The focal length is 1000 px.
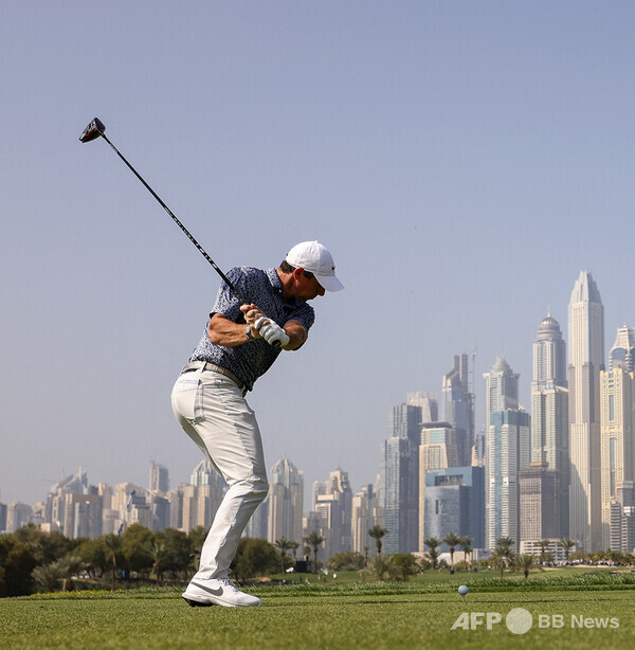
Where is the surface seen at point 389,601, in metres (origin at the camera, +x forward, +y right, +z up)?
(7.49, 0.55, -2.08)

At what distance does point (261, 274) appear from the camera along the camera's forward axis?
7.41 meters

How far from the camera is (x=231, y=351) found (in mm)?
7270

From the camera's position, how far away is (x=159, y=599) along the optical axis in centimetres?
960

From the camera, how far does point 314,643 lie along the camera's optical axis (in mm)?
4172

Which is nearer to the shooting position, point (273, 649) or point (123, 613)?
point (273, 649)

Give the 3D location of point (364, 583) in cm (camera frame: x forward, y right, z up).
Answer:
(1193, 56, -310)

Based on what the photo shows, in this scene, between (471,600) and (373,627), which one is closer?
(373,627)

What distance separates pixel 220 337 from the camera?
7141 mm

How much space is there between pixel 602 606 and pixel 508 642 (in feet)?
8.65

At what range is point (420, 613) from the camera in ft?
19.0

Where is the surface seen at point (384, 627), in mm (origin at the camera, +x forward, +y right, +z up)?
(4832, 326, -1466)

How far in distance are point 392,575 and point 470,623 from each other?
2712 inches

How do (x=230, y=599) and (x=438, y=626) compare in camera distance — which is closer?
(x=438, y=626)

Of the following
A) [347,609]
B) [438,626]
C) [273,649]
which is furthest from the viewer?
[347,609]

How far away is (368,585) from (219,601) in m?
4.66

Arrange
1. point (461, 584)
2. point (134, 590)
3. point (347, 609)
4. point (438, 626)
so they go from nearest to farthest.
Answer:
point (438, 626)
point (347, 609)
point (461, 584)
point (134, 590)

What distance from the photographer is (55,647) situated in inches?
167

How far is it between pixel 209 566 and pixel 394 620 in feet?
6.42

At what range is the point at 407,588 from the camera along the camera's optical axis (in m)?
10.7

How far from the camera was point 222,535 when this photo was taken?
692 centimetres

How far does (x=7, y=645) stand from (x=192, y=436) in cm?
327

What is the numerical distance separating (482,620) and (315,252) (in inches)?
130
